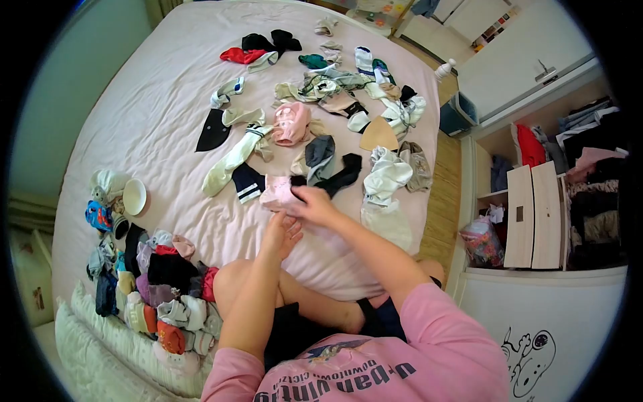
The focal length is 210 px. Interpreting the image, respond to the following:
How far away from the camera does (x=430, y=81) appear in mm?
704

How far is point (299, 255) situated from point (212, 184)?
0.297 meters

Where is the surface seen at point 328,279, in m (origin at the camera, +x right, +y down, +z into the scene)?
(0.020, 0.194, 0.535)

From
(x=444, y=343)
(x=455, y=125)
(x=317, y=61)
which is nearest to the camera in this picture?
(x=444, y=343)

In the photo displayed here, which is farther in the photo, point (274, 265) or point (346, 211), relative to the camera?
point (346, 211)

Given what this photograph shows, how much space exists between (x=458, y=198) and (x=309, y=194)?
111.3 cm

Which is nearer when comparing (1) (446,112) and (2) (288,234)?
(2) (288,234)

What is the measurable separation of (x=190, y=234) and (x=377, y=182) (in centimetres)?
54.4

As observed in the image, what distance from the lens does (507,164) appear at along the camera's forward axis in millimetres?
1081

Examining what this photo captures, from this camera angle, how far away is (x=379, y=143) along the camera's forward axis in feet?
1.965

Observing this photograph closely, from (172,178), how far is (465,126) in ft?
5.201

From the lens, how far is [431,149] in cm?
67.2

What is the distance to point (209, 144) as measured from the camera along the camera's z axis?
0.511 meters

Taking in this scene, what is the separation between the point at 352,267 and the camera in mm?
557

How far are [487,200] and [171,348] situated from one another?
169.4 centimetres

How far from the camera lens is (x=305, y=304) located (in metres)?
0.431

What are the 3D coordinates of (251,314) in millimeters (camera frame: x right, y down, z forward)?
(-118, 182, 303)

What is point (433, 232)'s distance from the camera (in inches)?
40.83

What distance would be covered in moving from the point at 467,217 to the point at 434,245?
0.330 metres

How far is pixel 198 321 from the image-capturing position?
371mm

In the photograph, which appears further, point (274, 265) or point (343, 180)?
point (343, 180)

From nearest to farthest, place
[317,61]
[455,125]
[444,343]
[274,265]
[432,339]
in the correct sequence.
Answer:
[444,343] < [432,339] < [274,265] < [317,61] < [455,125]

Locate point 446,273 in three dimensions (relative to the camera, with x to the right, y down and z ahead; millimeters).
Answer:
(753, 394, 1015)
